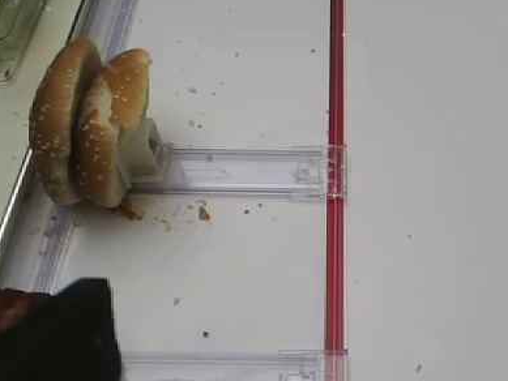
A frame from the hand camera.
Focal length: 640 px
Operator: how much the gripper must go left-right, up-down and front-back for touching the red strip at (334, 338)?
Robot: 0.2 cm to the right, 14.7 cm down, 18.5 cm forward
